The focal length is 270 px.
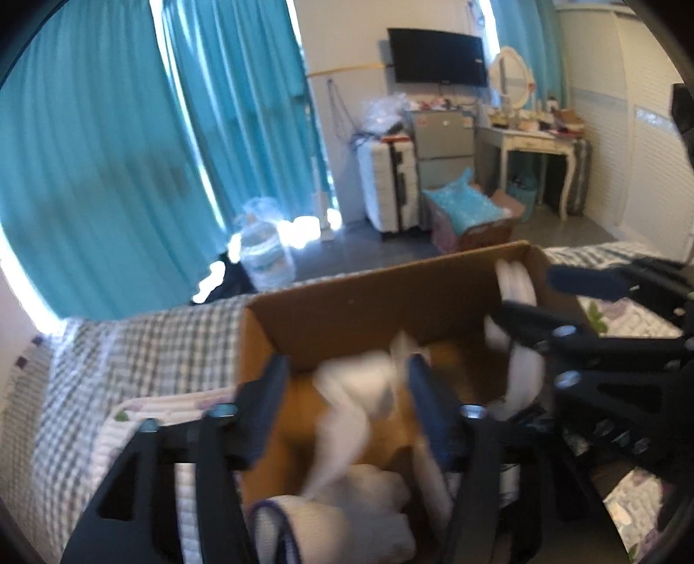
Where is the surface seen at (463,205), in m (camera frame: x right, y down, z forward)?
(0.605, -0.439, 1.209)

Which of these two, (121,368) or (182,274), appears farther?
(182,274)

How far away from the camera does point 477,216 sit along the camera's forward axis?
1161 mm

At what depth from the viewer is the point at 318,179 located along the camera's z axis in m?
1.820

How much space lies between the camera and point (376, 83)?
1.373 meters

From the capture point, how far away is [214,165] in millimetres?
1656

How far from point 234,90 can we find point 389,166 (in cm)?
122.1

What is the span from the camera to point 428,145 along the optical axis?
1343 mm

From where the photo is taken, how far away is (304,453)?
0.185 meters

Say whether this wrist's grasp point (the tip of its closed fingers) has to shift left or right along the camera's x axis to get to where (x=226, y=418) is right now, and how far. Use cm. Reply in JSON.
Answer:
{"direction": "left", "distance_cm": 3.7}

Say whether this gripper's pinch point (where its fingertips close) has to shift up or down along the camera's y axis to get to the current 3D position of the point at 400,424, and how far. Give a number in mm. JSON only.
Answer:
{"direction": "down", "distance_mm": 74}

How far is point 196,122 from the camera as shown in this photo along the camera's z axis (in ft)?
4.632

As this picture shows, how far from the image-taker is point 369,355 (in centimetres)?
23.3

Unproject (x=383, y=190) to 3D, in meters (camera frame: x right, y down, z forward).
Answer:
(0.231, -0.601, 1.494)

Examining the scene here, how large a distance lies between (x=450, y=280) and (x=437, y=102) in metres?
1.734

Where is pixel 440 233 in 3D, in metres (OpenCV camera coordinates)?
(0.545, -0.333, 1.417)

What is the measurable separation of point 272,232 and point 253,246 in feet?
0.420

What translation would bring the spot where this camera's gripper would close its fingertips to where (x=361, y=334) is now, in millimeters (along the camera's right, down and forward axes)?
(14, -2, 80)

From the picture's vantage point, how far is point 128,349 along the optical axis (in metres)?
0.298

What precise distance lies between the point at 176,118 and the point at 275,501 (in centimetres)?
207.0

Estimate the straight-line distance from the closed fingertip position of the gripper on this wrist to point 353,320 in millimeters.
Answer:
67

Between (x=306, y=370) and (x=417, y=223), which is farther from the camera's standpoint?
(x=417, y=223)

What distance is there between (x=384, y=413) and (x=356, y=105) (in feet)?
6.100

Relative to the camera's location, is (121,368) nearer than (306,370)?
No

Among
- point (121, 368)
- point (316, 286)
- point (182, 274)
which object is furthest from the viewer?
point (182, 274)

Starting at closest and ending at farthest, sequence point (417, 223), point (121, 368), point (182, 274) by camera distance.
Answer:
point (121, 368), point (182, 274), point (417, 223)

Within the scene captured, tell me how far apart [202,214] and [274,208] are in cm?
52.2
